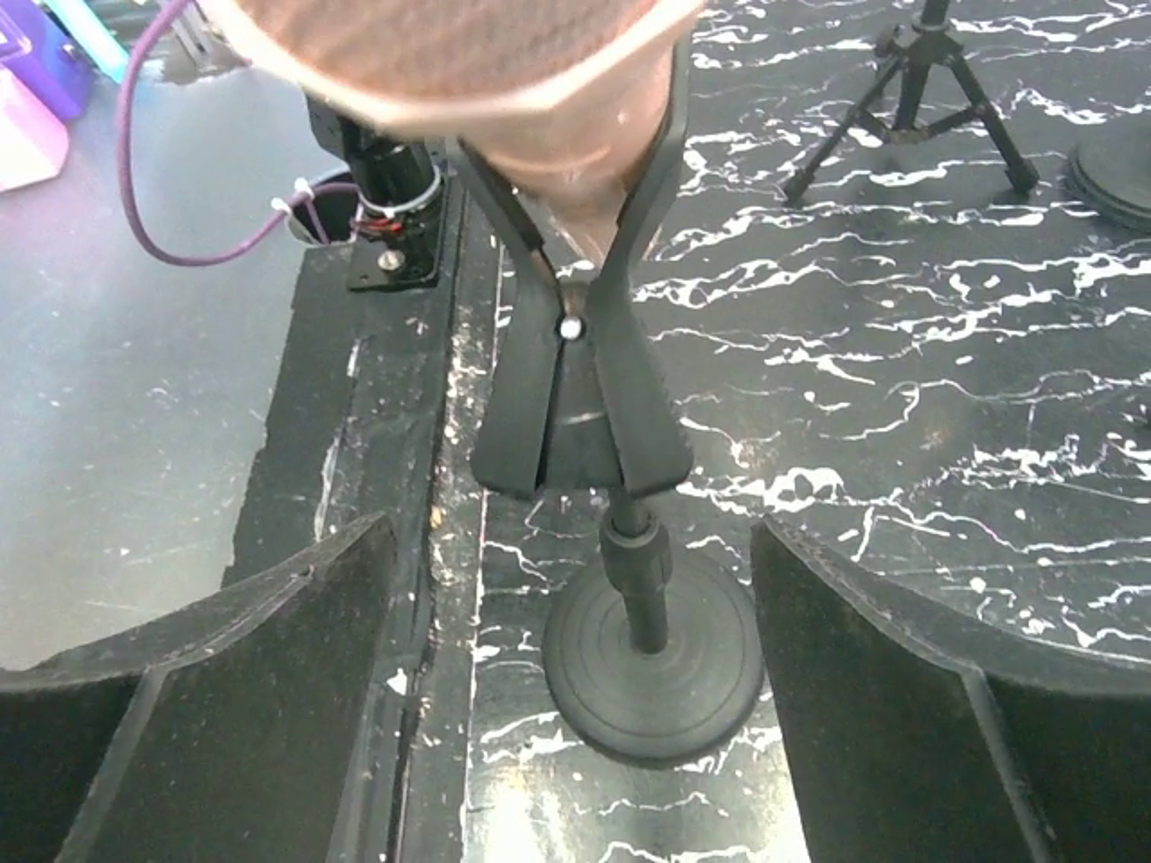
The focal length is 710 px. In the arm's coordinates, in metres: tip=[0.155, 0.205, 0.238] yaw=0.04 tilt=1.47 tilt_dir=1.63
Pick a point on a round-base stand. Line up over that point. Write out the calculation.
Round-base stand: pixel (660, 709)
Spot straight below the gripper: (569, 532)
Error right in the image: about 0.016 m
Error up in the image: about 0.013 m (measured parallel to the ground, though from here the point appears below the landing spot)
Image right, in the arm's axes = (cos(yaw), sin(yaw)) = (cos(0.04), sin(0.04)) = (0.999, 0.040)
Image up, in the arm's axes = (-sin(yaw), cos(yaw)) = (-0.040, 0.999)
Move = error right * image right + error up * image up = 0.016 * (0.999, 0.040) + 0.013 * (-0.040, 0.999) = (0.015, 0.014) m
Target = tip + move = (0.155, 0.205) + (0.015, 0.014) = (0.170, 0.219) m
Length of the move = sqrt(0.015^2 + 0.014^2) = 0.021 m
Already lined up (within 0.02 m)? 0.021 >= 0.02, so no
